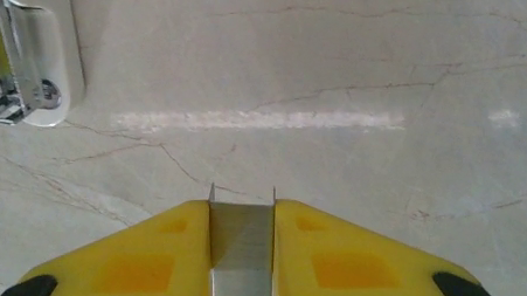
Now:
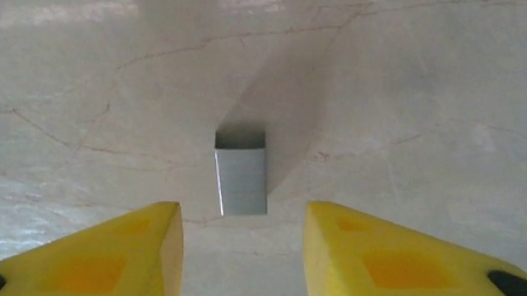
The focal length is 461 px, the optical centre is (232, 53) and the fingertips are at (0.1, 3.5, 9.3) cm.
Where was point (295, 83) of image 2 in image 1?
[394, 136]
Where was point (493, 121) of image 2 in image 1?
out of view
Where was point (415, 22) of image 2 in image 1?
[502, 82]
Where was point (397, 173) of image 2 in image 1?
[502, 244]
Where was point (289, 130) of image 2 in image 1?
[389, 184]
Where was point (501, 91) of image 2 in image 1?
out of view
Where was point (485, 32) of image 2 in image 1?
out of view
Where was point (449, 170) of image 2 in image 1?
out of view
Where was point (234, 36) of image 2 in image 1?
[342, 88]
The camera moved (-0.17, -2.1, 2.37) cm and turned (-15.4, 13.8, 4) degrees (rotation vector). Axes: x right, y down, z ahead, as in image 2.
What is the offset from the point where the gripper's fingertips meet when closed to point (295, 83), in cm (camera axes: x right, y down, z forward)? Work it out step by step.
Same point in image 1: (394, 136)
Lens distortion: small
With the camera's turn undone = (394, 136) rotated by (15.4, -13.8, -4) degrees = (276, 3)
Shift in y = 3 - 83 = -80 px
Pixels from centre = 3 - 53 = -50 px
Depth = (focal length × move down - pixels from centre × move ahead) / shift = (461 × (-2.1) - (-50) × 2.37) / (-80) = (-968.1 - (-118.5)) / (-80) = -849.6 / (-80) = 10.6 cm
Right of the camera = (x - centre x) × depth / focal length = (295 - 232) × 10.6 / 461 = 1.4 cm
Down from the camera = (y - centre y) × depth / focal length = (83 - 53) × 10.6 / 461 = 0.7 cm
From the fingertips = (right, down, depth) - fingertips = (1.4, 0.7, 10.6) - (0.1, 3.5, 9.3) = (1.3, -2.8, 1.3) cm
Would closing now pinch that exact spot? no
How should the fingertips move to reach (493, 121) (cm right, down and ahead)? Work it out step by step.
Same point in image 1: out of view, so can't triangulate
Estimated depth ≈ 10.9 cm
Right of the camera = (x - centre x) × depth / focal length = (493 - 232) × 10.9 / 461 = 6.2 cm
Down from the camera = (y - centre y) × depth / focal length = (121 - 53) × 10.9 / 461 = 1.6 cm
From the fingertips = (right, down, depth) - fingertips = (6.2, 1.6, 10.9) - (0.1, 3.5, 9.3) = (6.1, -1.9, 1.6) cm
Would closing now pinch that exact spot? no
